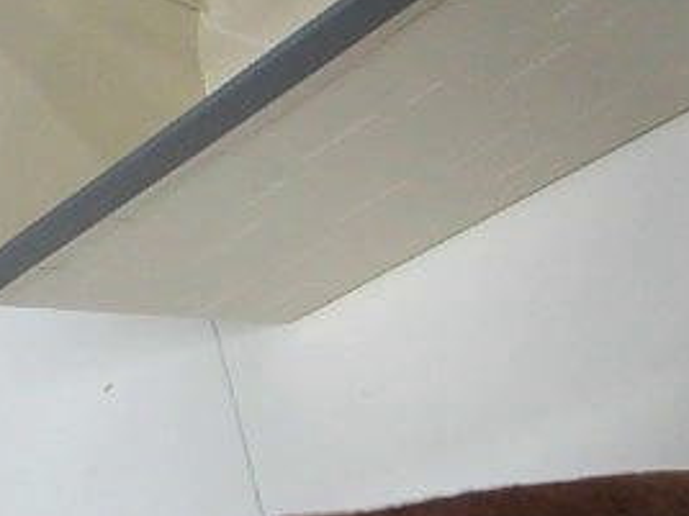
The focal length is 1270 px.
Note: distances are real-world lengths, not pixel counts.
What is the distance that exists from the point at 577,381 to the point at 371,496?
0.404 ft

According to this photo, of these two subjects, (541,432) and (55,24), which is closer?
(541,432)

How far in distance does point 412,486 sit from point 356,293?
0.102 m

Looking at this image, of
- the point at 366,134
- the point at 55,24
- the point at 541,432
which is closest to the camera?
the point at 366,134

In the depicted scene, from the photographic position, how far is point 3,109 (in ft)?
2.041

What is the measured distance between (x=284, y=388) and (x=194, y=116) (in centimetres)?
26.9

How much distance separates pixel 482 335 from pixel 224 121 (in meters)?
0.208

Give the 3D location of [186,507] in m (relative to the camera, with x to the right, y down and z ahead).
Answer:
(-0.087, 0.138, 0.690)

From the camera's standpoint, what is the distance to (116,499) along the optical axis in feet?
2.396

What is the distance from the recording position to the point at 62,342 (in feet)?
2.579

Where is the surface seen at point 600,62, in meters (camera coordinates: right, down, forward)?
(0.091, -0.069, 0.464)

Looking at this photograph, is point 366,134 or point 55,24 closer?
point 366,134

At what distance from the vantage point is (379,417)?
613 mm

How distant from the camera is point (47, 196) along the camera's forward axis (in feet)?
2.016

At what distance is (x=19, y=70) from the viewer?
2.100 feet

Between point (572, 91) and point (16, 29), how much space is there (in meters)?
0.309

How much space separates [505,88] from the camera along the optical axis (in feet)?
1.517

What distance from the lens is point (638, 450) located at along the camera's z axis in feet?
1.712

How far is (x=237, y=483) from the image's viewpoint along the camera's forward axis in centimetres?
66.6

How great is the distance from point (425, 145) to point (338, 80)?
7.9 cm

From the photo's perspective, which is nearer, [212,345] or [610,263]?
[610,263]

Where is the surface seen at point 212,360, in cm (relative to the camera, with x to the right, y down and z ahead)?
(-7.3, 5.7, 69.4)

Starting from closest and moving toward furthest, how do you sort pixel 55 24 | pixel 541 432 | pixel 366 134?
1. pixel 366 134
2. pixel 541 432
3. pixel 55 24
